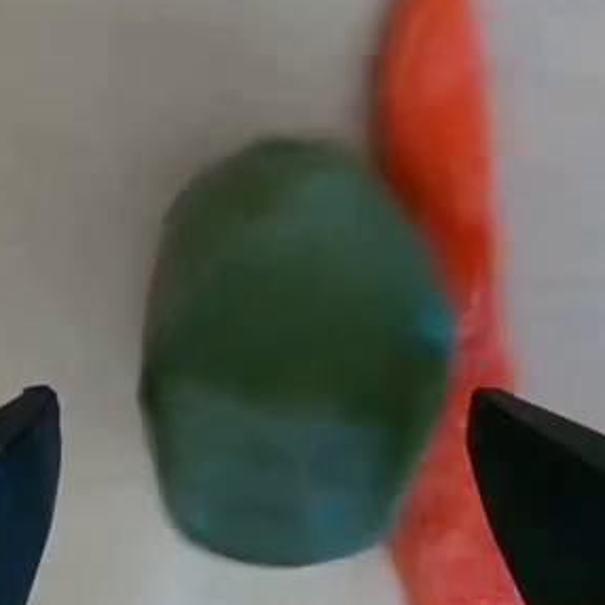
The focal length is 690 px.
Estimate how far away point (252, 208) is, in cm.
9.7
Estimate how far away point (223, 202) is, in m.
0.10
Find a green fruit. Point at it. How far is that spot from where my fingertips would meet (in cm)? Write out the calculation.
Where the fingertips would meet: at (274, 417), depth ~ 10.9 cm
Green fruit: at (301, 331), depth ~ 9.1 cm
Forward = object depth - fingertip depth = 9.1 - 10.9 = -1.8 cm
Right of the fingertips ~ 0.2 cm
Down from the fingertips ~ -1.5 cm
Distance = sqrt(forward**2 + right**2 + down**2) = sqrt((-1.8)**2 + 0.2**2 + (-1.5)**2) = 2.4 cm
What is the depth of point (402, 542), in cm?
14.5
